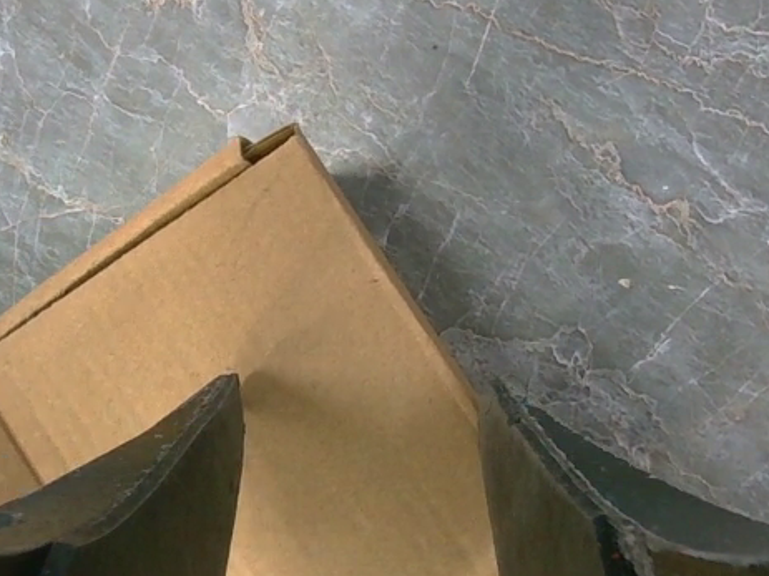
Compute the distance along the gripper's forward axis from the finger tips to the cardboard @ (240, 281).
[a] 1.8 inches
[b] 0.4 inches
[c] 0.2 inches
[d] 0.8 inches

d

how far left-right is the cardboard @ (240, 281) relative to the hand
[a] right by 1.0 inches
[b] left by 1.0 inches

b

